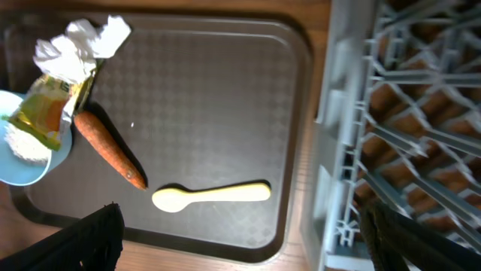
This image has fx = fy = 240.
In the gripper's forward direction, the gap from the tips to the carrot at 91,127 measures 20.2 cm.
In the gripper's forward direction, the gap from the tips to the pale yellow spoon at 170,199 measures 18.6 cm.
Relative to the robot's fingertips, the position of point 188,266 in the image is lower.
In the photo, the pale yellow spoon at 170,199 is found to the left of the gripper.
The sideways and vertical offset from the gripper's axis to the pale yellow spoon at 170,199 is 9.1 cm left and 14.1 cm down.
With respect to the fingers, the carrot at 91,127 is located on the left.
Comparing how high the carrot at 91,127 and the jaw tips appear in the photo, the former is higher.
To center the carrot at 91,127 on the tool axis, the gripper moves 18.3 cm left and 4.5 cm down.
